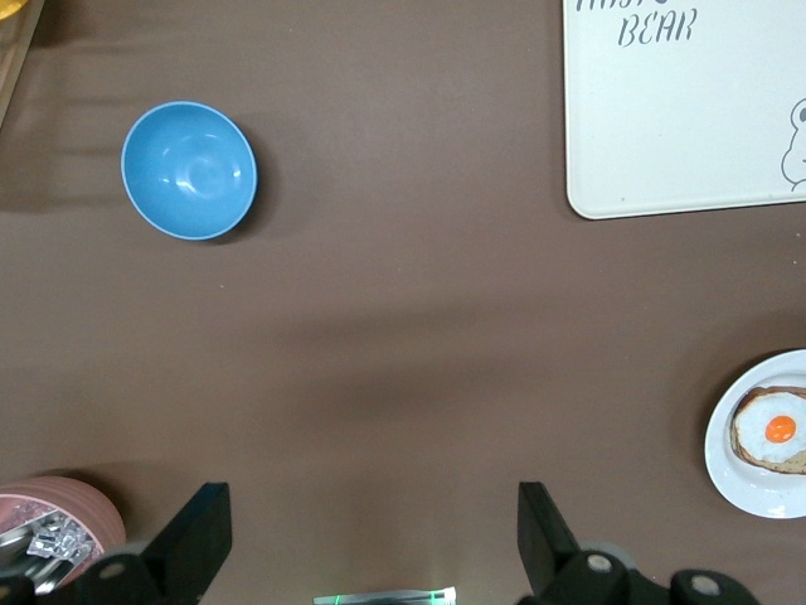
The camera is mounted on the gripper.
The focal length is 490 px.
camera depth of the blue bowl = 0.52 m.
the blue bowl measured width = 0.13 m.
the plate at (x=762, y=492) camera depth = 0.61 m.
